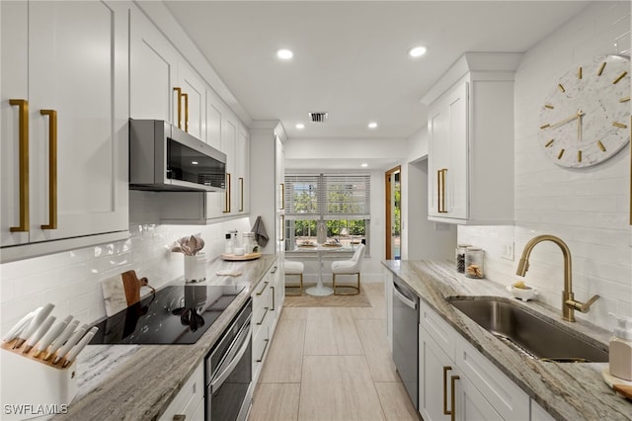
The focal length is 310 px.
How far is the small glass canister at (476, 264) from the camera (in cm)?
245.3
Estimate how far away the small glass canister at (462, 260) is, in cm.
258.0
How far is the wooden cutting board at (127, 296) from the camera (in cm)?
164.6
